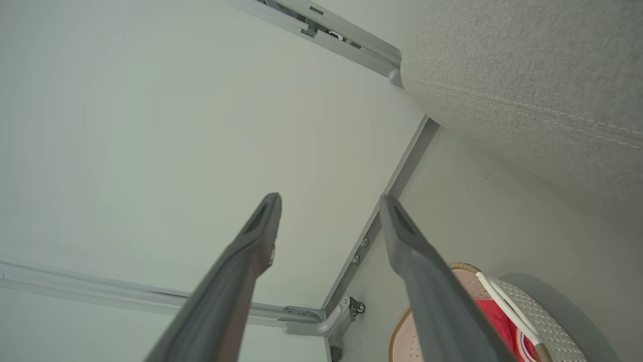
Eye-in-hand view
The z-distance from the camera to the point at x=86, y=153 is 0.66 metres.
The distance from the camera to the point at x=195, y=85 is 0.64 metres.
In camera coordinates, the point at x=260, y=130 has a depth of 0.71 metres.
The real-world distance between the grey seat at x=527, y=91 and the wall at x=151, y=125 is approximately 0.79 metres.
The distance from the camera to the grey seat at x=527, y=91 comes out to 0.19 metres.
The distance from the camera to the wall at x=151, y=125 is 0.66 metres.
